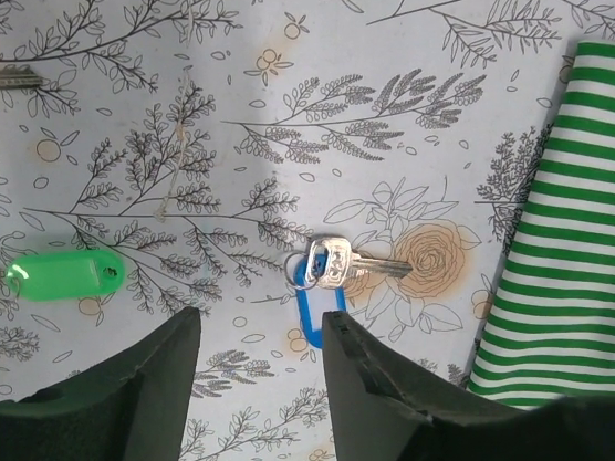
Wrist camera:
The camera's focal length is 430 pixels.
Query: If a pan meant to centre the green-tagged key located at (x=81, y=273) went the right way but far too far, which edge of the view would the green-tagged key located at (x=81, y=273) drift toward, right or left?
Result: right
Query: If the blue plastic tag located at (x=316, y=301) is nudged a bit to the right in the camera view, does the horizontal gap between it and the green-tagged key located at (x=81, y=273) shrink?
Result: no
